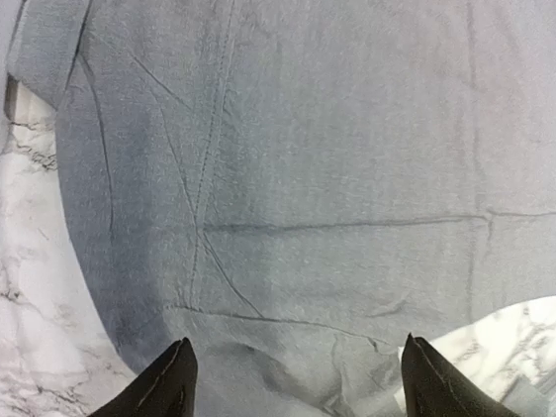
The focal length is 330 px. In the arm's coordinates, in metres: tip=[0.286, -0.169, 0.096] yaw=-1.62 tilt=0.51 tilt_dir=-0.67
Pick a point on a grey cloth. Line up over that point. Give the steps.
Grey cloth: pixel (327, 145)
Spot straight below the gripper: (246, 273)
Gap right in the image ≈ 0.054 m
Gap up in the image ≈ 0.076 m
Image right, in the arm's axes = (cos(yaw), sin(yaw)) = (cos(-1.62), sin(-1.62)) = (-0.049, -0.999)
Image up, in the arm's axes = (-sin(yaw), cos(yaw)) = (0.999, -0.049)
Move = gap right * image right + gap up * image up = 0.054 * (-0.049, -0.999) + 0.076 * (0.999, -0.049) = (0.073, -0.058) m
Target = tip + move = (0.286, -0.169) + (0.073, -0.058) = (0.359, -0.227) m
Length of the move = sqrt(0.073^2 + (-0.058)^2) = 0.093 m
Lined up before moving (within 0.02 m)? 0.093 >= 0.02, so no
